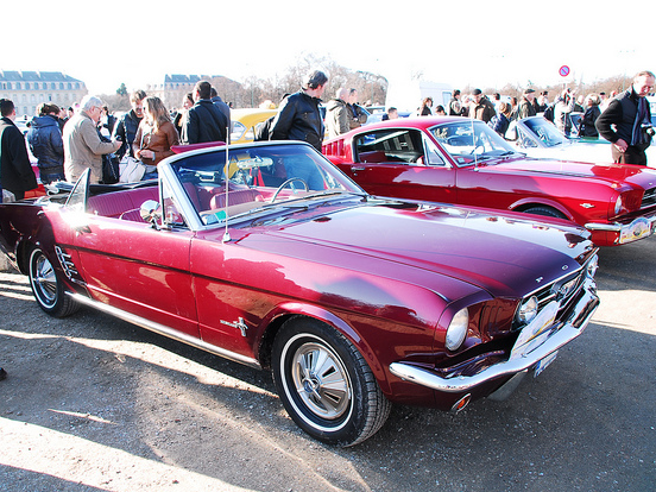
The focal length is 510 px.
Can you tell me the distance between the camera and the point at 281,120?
5.97 metres

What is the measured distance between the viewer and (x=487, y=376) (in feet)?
7.44

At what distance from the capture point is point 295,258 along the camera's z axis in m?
2.65

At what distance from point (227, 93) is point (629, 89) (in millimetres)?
73013

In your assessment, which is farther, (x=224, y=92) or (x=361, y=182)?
(x=224, y=92)

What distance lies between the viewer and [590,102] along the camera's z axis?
1407 cm

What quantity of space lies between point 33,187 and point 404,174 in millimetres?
4648

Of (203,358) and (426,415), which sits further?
(203,358)

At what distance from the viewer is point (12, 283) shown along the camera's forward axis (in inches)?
229

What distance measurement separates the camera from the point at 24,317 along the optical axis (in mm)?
4731

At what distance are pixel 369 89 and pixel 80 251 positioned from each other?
74.1 m

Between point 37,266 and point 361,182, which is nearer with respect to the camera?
point 37,266

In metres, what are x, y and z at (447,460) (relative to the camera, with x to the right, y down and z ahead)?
(0.61, 1.09, 2.62)

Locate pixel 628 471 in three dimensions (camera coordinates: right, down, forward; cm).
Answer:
(143, 107, 249)

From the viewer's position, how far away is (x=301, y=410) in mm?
2833

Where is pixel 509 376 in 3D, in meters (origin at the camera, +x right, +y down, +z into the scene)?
(0.84, 0.60, 2.40)

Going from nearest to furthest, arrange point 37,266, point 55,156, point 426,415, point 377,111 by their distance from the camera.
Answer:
point 426,415
point 37,266
point 55,156
point 377,111

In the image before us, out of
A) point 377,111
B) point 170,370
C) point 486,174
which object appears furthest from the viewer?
point 377,111

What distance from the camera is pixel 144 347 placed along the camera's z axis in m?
4.02

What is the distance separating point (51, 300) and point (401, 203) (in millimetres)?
3325

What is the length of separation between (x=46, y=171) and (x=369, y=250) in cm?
587

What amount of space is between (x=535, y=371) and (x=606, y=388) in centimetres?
99

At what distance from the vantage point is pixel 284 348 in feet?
9.02
